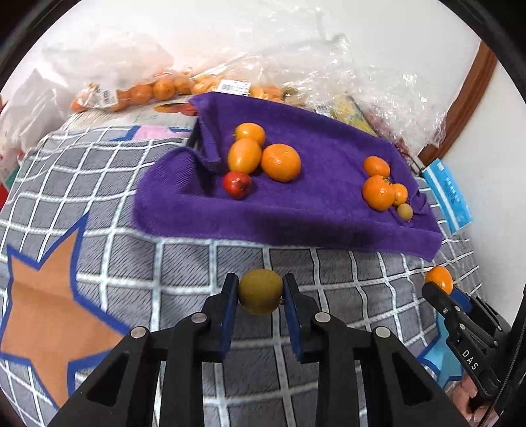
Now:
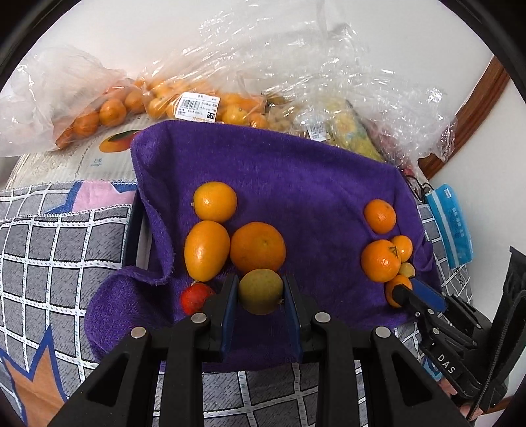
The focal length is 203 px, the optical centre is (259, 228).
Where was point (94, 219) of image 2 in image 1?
[153, 144]
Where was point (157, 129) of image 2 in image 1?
[207, 95]
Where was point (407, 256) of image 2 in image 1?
[404, 198]
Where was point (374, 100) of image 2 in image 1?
[368, 89]
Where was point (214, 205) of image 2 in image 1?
[250, 135]
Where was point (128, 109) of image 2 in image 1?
[175, 88]
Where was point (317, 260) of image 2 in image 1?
[325, 185]
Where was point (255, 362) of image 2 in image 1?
[281, 222]
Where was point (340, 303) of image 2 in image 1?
[347, 216]
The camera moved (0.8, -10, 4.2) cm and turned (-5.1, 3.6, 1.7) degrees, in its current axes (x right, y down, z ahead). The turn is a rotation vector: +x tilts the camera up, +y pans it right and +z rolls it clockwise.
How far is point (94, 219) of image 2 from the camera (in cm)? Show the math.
Same point in image 1: (153, 144)
Lens distortion: too large to triangulate
Depth by eye ≈ 13.5 cm
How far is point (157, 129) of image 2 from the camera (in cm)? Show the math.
Same point in image 1: (207, 95)
Lens distortion: too large to triangulate
Depth by eye ≈ 15.7 cm
